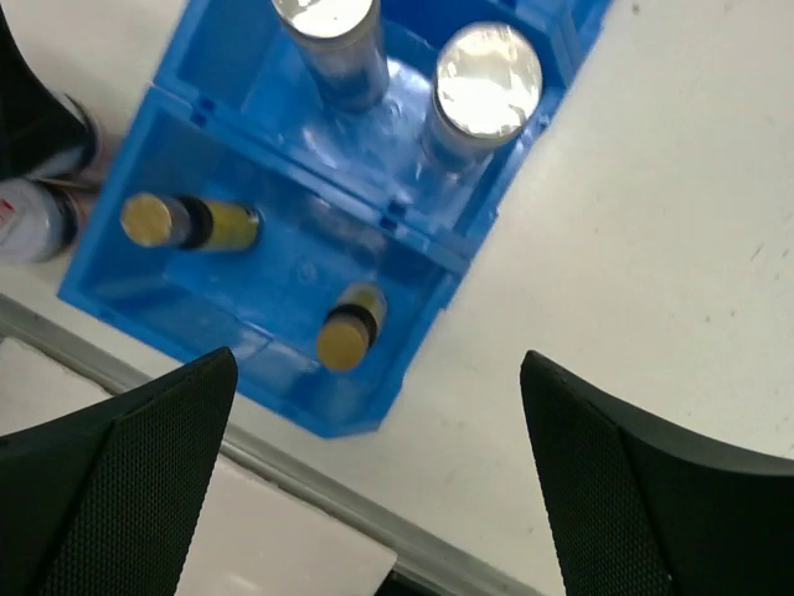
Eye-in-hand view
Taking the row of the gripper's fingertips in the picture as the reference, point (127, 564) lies below it.
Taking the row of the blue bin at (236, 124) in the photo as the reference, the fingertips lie below it.
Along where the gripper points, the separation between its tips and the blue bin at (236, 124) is 19.3 centimetres.
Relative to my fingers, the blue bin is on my left.
